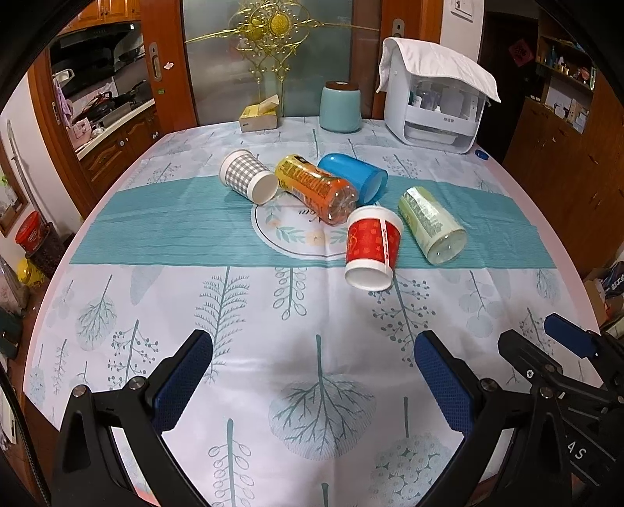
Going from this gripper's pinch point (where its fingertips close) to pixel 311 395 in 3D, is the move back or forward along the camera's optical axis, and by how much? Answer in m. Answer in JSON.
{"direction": "forward", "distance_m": 0.069}

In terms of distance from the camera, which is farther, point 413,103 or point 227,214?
point 413,103

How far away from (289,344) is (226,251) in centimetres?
15.3

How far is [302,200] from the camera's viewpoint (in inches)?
13.50

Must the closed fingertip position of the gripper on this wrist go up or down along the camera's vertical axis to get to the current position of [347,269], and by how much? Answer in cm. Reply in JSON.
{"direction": "up", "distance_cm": 3.0}

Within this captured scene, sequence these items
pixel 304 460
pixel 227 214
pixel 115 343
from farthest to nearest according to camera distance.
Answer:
pixel 227 214 > pixel 115 343 > pixel 304 460

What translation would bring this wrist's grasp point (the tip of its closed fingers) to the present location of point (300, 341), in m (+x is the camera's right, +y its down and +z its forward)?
(-0.011, 0.042, 0.104)

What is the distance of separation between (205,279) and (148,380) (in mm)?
224

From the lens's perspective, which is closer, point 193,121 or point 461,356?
point 461,356

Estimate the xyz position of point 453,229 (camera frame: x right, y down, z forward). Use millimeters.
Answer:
(171, -42, 248)

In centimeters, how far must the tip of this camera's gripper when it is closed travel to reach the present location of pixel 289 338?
11.5

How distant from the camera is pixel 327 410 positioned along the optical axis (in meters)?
0.191

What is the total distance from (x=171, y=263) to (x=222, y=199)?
14.5 centimetres

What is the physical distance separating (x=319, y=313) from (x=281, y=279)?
0.206ft

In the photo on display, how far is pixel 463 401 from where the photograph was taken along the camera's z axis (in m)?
0.061

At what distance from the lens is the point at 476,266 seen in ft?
0.967

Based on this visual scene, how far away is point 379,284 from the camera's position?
0.268m

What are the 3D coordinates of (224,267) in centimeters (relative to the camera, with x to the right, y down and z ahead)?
(-11.0, 0.4, 29.0)

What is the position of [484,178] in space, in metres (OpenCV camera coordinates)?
(0.444, -0.220, 0.467)

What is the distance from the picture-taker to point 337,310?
25.6 cm

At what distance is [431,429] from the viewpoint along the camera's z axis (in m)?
0.172

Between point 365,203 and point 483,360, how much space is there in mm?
280

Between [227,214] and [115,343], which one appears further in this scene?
[227,214]

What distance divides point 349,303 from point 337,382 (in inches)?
3.48

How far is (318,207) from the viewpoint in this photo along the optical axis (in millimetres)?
313

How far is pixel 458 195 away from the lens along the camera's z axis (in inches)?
15.97

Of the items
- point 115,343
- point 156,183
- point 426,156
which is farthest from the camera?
point 426,156
